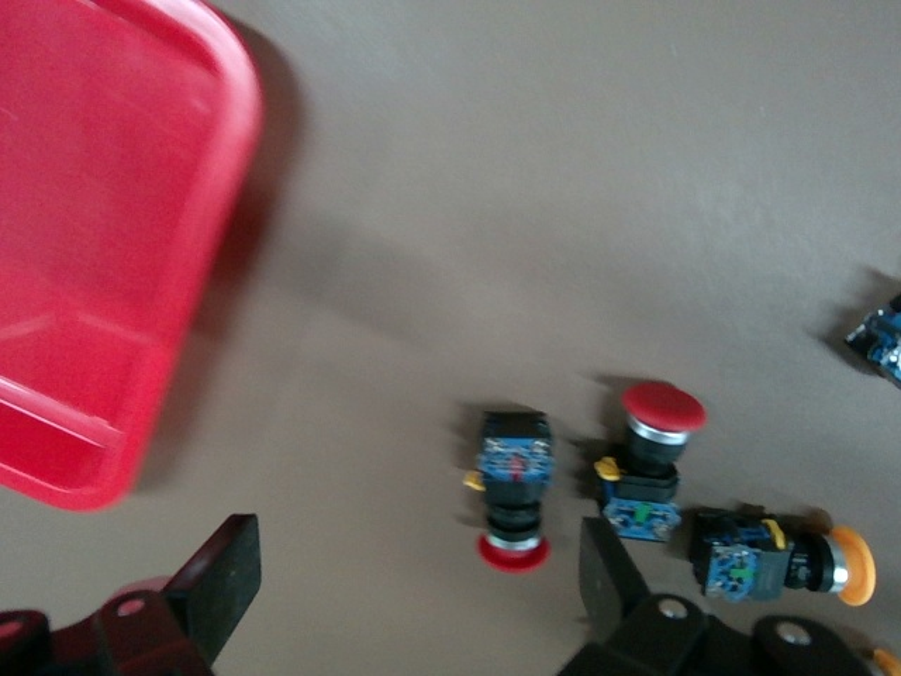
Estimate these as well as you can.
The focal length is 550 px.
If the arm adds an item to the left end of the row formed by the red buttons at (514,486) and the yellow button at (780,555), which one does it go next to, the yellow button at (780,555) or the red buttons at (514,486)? the red buttons
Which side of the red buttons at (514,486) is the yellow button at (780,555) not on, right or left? left
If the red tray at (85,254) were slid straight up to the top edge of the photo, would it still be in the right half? no
